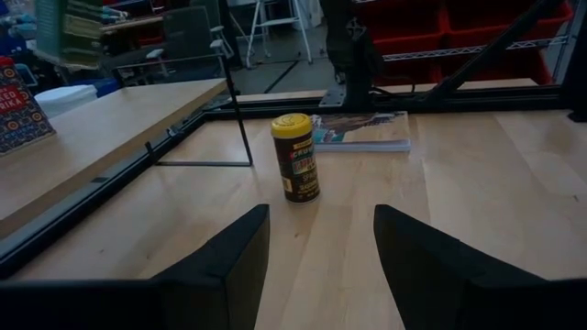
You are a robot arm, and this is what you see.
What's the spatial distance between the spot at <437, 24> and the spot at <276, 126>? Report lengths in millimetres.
Roughly 1674 millimetres.
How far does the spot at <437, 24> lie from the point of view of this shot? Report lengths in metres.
About 1.615 metres.
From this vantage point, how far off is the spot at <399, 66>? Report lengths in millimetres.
Roughly 1736 millimetres from the viewpoint.
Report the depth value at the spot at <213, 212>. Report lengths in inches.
It's roughly 15.9 inches from the lens.
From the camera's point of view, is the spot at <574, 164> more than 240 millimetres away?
Yes
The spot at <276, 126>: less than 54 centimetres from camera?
Yes
